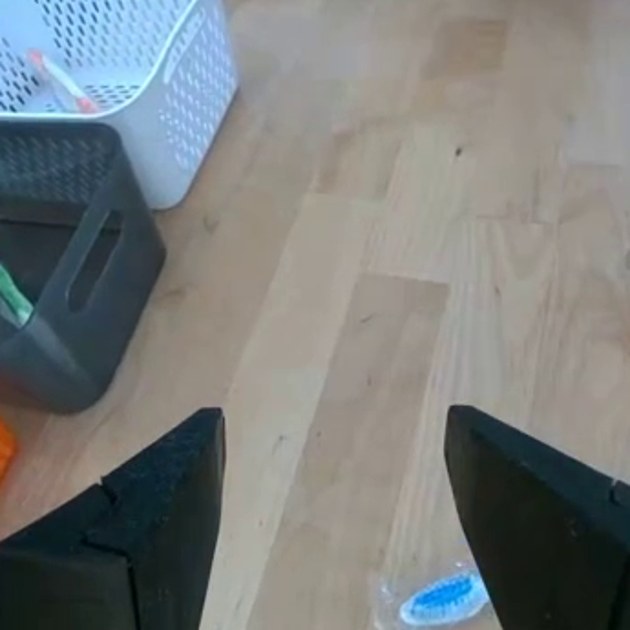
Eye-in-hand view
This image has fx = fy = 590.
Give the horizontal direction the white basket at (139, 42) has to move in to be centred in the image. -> right
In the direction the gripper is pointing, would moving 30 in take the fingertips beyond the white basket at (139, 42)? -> yes
